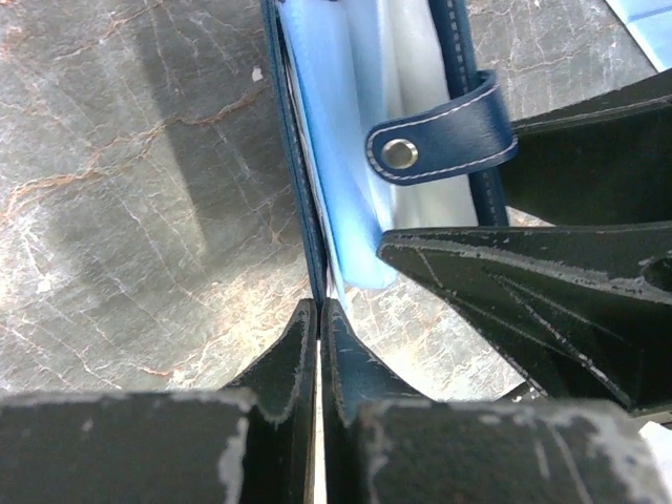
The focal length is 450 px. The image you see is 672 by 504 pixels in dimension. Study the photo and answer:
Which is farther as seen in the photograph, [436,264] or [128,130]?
[128,130]

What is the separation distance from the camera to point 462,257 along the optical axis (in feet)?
0.399

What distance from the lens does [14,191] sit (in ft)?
0.457

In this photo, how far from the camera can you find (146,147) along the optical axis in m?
0.157

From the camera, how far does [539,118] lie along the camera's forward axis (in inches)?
5.62

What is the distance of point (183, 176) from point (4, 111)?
2.22 inches

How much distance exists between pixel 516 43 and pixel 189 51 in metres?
0.175

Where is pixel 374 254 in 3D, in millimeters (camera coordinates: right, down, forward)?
(12, 1, 144)

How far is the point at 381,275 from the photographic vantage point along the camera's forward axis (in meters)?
0.147

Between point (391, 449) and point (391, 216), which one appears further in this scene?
point (391, 216)

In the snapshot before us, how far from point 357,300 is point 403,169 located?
10.2 centimetres

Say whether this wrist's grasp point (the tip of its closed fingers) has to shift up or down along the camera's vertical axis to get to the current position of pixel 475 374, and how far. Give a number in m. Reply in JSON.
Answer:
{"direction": "down", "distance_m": 0.054}

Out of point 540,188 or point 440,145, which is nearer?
point 440,145

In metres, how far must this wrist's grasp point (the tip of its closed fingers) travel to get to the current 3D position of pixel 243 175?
0.064

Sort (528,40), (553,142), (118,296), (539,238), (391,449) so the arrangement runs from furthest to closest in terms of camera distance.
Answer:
(528,40), (118,296), (553,142), (539,238), (391,449)

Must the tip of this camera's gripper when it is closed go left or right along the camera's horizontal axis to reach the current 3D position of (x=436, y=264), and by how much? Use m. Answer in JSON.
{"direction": "right", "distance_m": 0.034}

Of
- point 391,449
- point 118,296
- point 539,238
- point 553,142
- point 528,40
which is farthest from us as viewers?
point 528,40

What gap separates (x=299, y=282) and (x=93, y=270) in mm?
81

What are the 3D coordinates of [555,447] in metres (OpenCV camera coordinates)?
(0.015, 0.014, 0.032)

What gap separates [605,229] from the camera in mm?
103

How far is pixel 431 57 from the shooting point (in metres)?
0.129

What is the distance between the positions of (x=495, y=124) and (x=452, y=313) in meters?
0.150

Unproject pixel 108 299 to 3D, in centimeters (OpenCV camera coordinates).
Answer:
(-8.1, 1.7, 15.9)

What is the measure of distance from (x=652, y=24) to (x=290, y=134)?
0.277 metres

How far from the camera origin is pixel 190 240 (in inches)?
6.73

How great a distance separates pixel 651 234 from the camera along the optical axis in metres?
0.094

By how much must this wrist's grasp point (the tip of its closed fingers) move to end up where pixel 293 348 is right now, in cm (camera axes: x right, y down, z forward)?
(-0.4, 0.2, -4.9)
